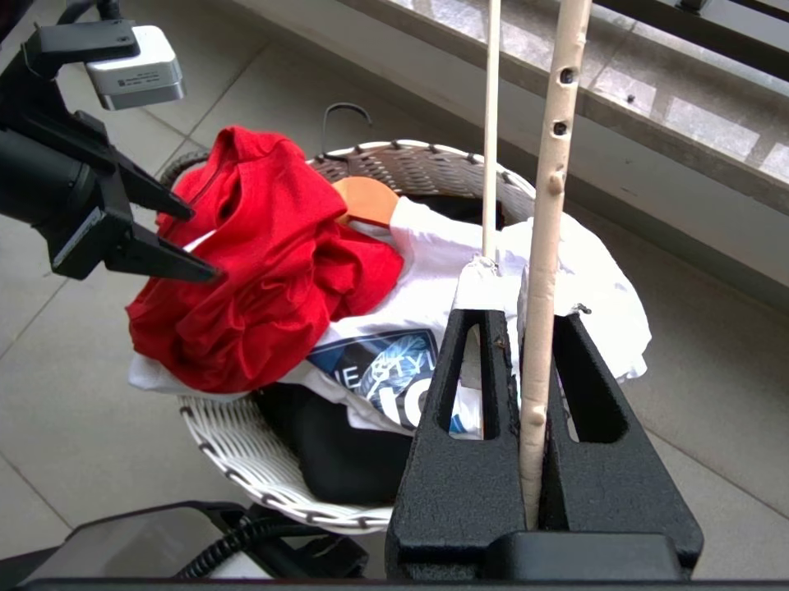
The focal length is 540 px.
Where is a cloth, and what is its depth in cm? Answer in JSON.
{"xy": [229, 329], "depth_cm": 39.7}
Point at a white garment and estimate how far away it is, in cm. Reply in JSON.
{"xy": [368, 366], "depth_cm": 43.7}
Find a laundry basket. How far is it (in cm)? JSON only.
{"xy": [426, 169], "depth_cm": 52.6}
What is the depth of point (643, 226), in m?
0.755
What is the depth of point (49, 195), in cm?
28.0
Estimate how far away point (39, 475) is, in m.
0.847
